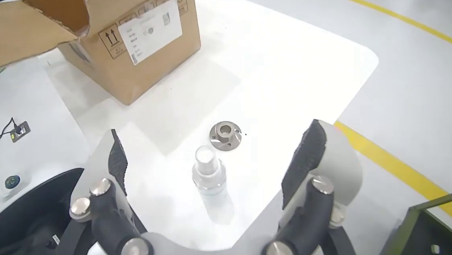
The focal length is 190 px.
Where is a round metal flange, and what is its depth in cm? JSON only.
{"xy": [225, 136], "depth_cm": 31.8}
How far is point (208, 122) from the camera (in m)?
0.359
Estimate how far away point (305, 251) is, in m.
0.061
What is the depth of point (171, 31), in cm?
38.1
